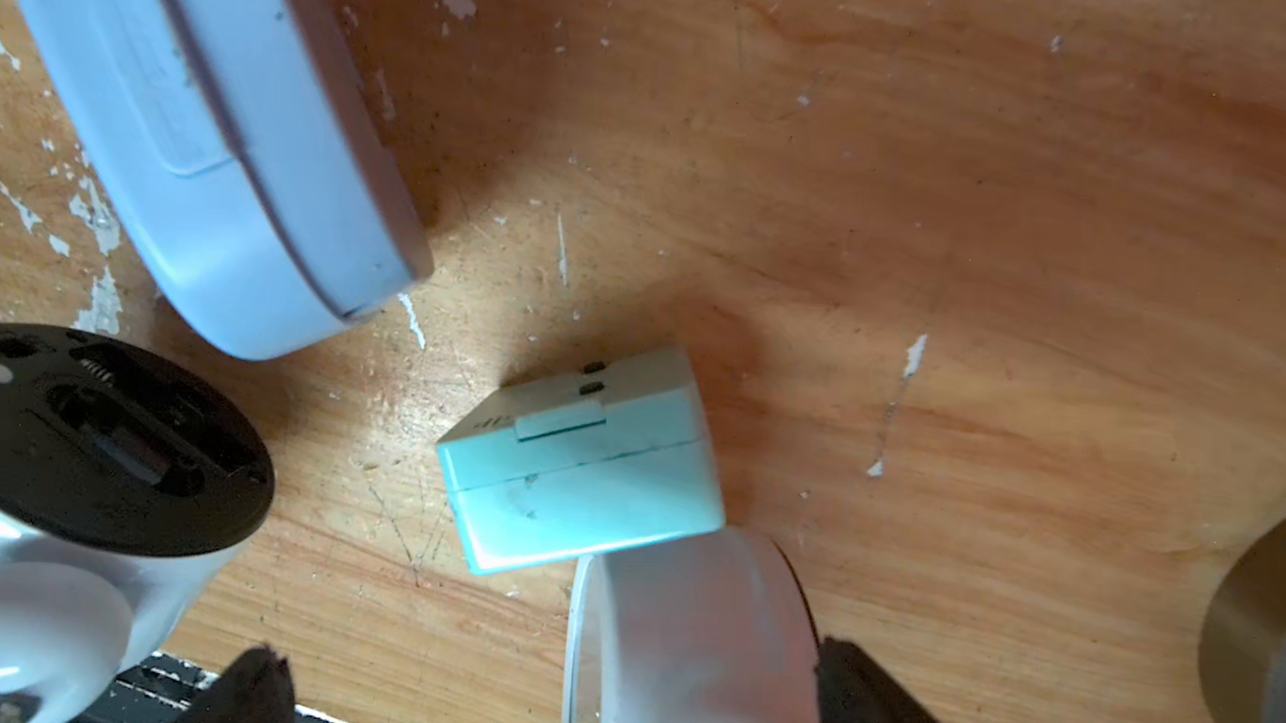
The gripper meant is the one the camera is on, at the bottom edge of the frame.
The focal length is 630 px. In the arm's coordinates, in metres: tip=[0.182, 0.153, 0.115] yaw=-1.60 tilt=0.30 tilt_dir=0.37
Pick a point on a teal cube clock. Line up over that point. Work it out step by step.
Teal cube clock: at (577, 462)
Spot straight below the gripper: (578, 524)
Error right in the image ~ 0.000 m
Error up in the image ~ 0.013 m
Image right, in the arm's axes = (cos(yaw), sin(yaw)) = (cos(-1.60), sin(-1.60)) = (-0.029, -1.000)
Image up, in the arm's axes = (-sin(yaw), cos(yaw)) = (1.000, -0.029)
Move = error right * image right + error up * image up = 0.000 * (-0.029, -1.000) + 0.013 * (1.000, -0.029) = (0.013, 0.000) m
Target = tip + move = (0.182, 0.153) + (0.013, 0.000) = (0.195, 0.153) m
Distance to move = sqrt(0.013**2 + 0.000**2) = 0.013 m
Lined up to begin with (within 0.02 m)? 0.013 < 0.02, so yes
